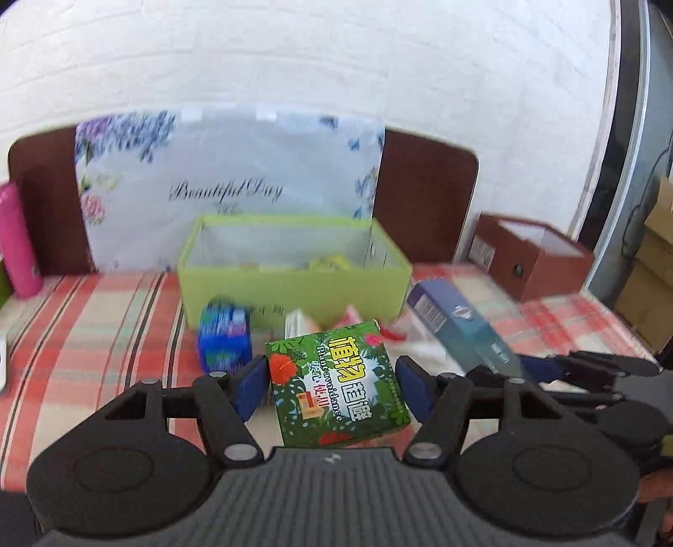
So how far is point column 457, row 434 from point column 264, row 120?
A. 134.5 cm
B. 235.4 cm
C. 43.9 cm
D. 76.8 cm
C.
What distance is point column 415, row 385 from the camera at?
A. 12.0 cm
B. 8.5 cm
A.
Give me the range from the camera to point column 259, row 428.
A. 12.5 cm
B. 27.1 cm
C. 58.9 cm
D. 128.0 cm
B.
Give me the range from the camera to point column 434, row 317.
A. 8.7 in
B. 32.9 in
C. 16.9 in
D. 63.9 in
A.
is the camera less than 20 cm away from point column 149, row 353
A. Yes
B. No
B.
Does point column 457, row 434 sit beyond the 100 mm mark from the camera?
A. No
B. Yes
A.
